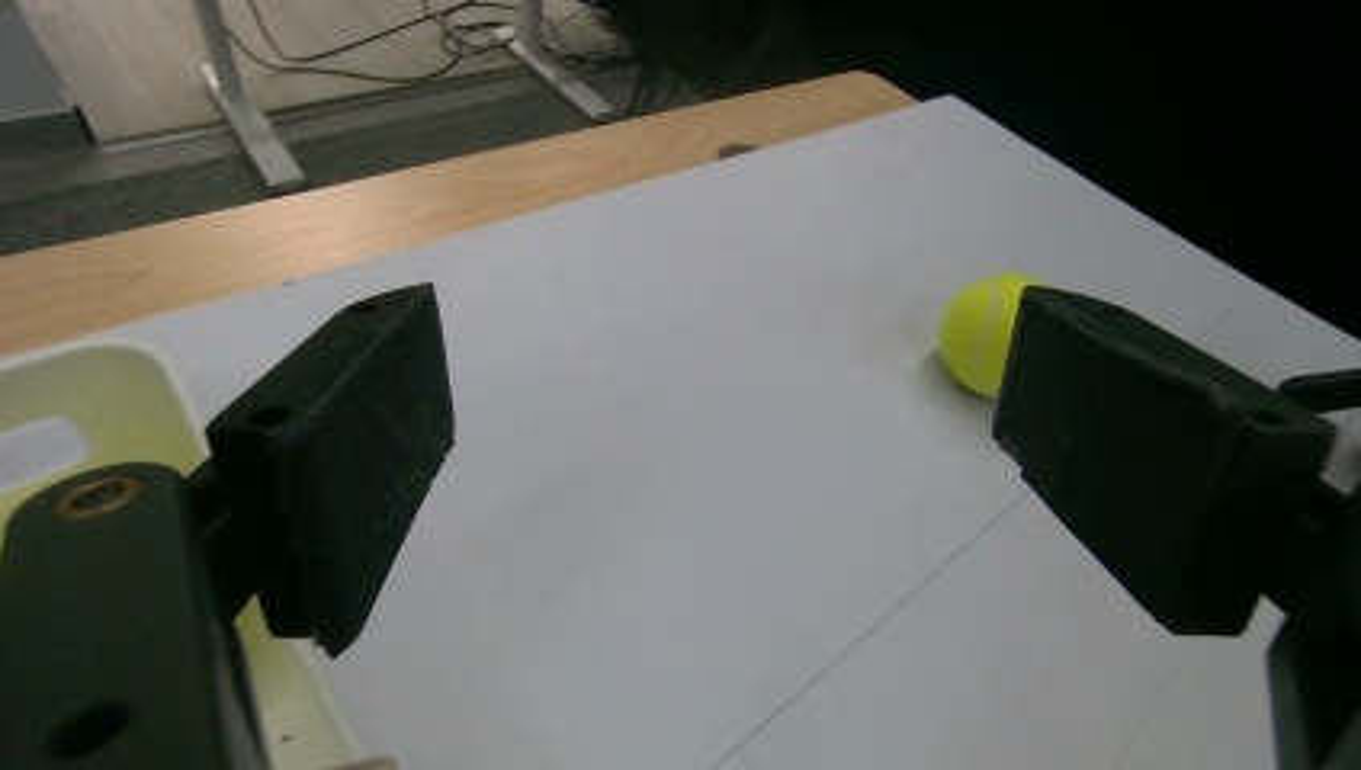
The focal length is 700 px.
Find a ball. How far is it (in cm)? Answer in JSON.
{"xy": [980, 328], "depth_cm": 35.5}
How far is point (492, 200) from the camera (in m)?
0.47
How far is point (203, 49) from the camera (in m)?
1.84
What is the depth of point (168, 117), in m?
1.62
